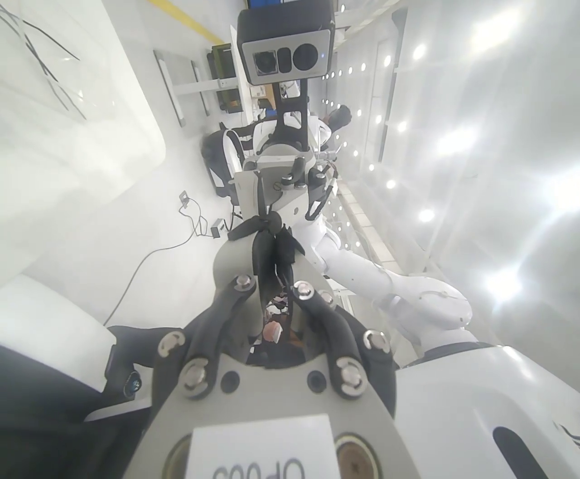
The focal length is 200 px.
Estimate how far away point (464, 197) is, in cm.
344.0
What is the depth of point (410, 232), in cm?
476.6
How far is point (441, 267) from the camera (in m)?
4.06
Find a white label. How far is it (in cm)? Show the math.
Pixel: (262, 447)
Edges: (189, 446), (334, 446)
Size in the image = 334 - 189 = 145 px
Actual size ≈ 3.3 cm
Depth = focal length × actual size / size in the image = 200 × 3.3 / 145 = 4.6 cm
